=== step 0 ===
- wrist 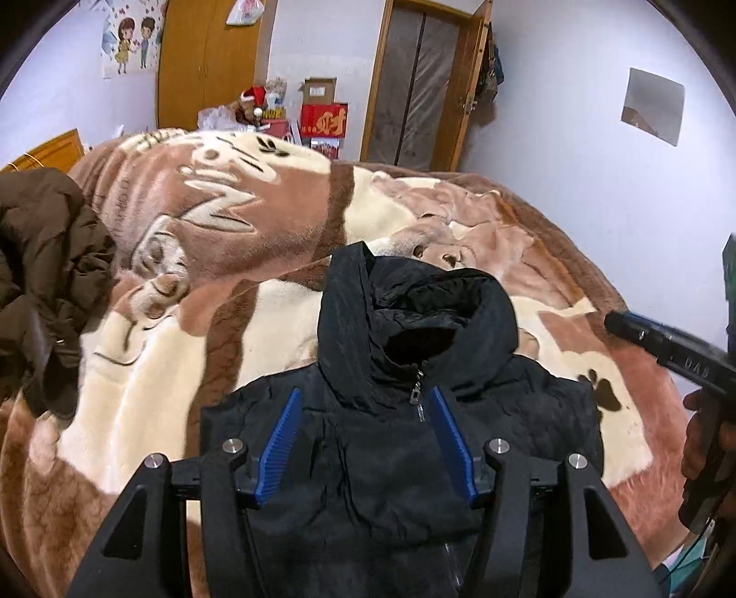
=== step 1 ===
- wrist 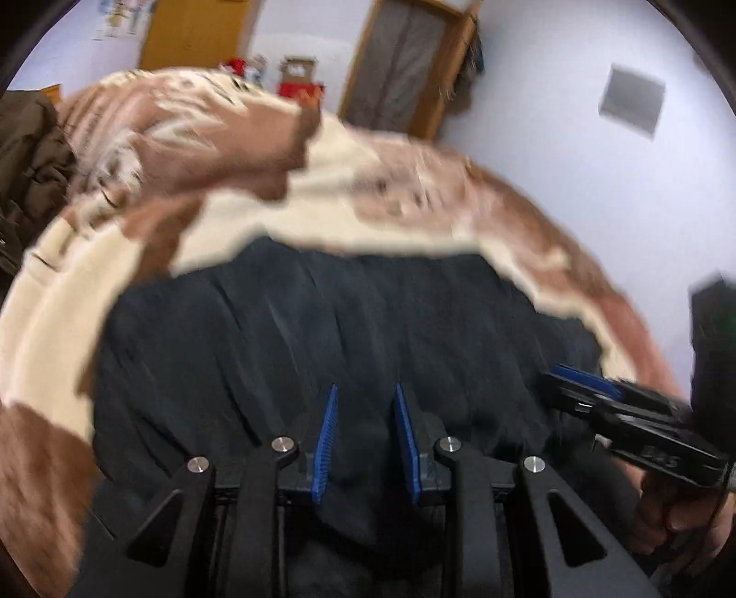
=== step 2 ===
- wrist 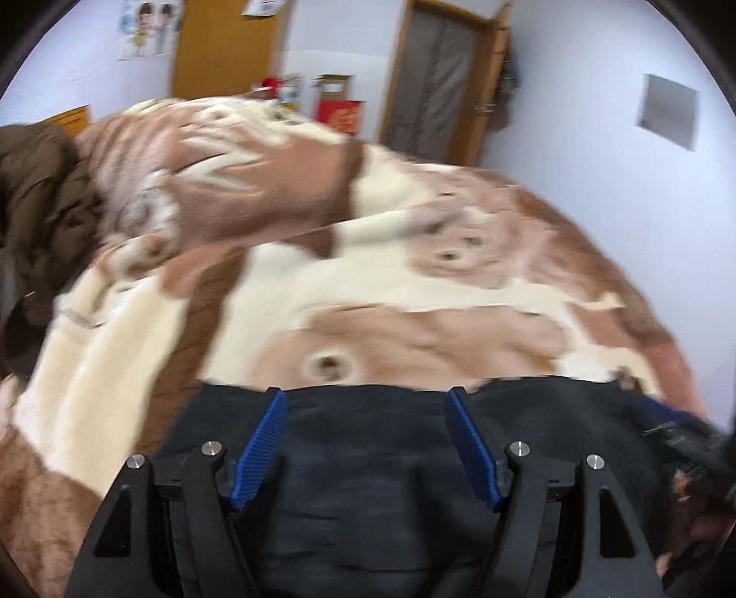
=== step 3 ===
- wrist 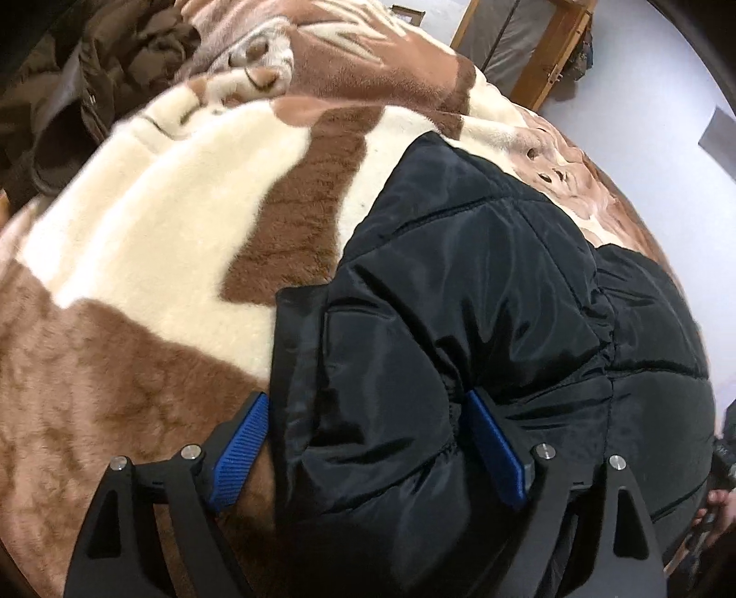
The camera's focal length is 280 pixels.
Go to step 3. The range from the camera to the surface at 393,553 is 2.6 inches.
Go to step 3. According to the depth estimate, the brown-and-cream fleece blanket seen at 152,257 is 5.2 inches from the camera.
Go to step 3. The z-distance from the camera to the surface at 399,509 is 3.0 inches.
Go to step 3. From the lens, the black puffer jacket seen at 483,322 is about 3.9 inches away.
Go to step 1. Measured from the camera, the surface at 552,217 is 50.3 inches away.
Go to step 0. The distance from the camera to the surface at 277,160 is 20.6 inches.
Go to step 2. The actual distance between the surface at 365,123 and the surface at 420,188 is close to 85.2 inches.
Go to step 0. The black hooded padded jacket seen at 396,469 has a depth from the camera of 9.6 inches.
